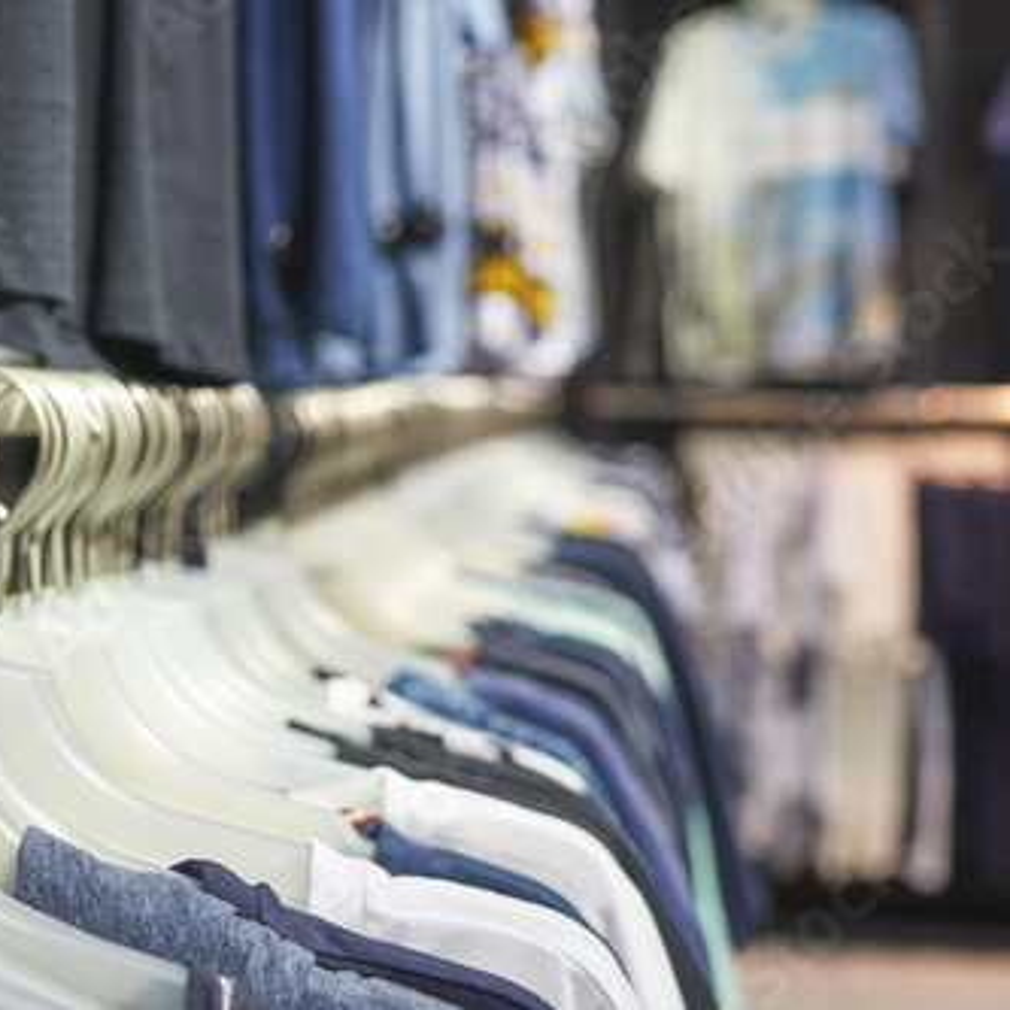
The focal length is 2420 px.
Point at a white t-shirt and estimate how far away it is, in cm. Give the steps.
Position in the image: (541, 862)
Edge pixels: (377, 768), (680, 993)
Size in the image = √((680 - 377)² + (993 - 768)²) = 377 px
Real size ≈ 18.6 cm
Distance = focal length × real size / size in the image = 2420 × 18.6 / 377 = 119.4 cm
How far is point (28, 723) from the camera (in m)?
1.107
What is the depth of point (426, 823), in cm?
119.6
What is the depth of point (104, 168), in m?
1.332
